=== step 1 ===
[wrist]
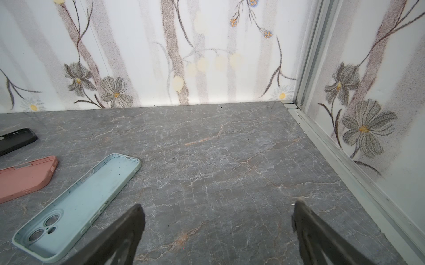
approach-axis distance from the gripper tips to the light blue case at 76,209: 8.4 cm.
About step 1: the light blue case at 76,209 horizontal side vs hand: Left.
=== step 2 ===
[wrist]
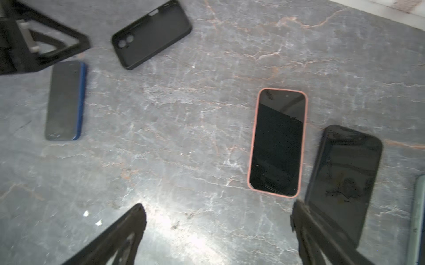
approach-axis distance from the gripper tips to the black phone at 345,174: 9.5 cm.
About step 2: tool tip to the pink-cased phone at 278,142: 16.4 cm.
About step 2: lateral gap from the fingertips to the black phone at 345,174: 17.9 cm right.
